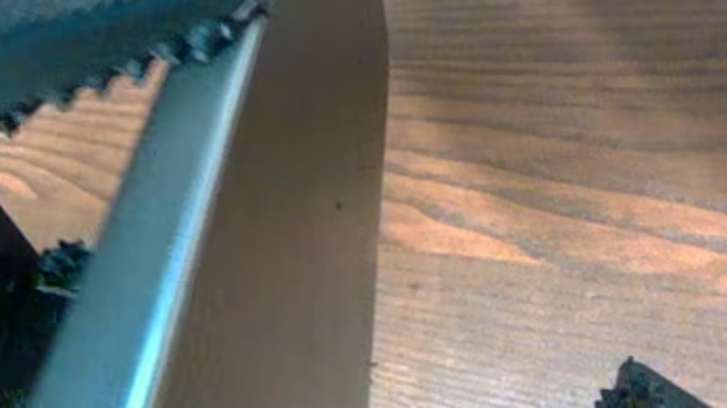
The surface at [382, 384] has a depth from the camera of 299 mm.
From the lens, the surface at [613, 80] is about 284 mm away.
Of the surface at [276, 221] and the surface at [505, 15], the one nearer the lens is the surface at [276, 221].
The Euclidean distance from the surface at [405, 159] to the surface at [613, 80] measures 98 mm.
Of the surface at [405, 159] and the surface at [615, 136], the one in front from the camera's view is the surface at [615, 136].
Looking through the camera, the surface at [615, 69] is about 284 mm away.
